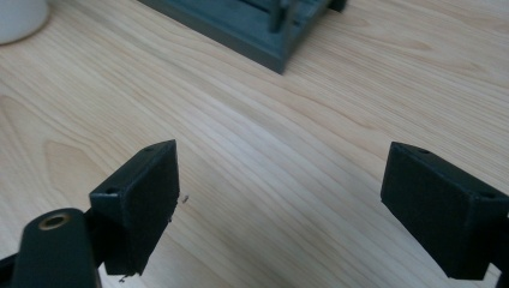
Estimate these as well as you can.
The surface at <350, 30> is 0.000 m above the table.
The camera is 0.130 m above the table.
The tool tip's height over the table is 0.031 m.
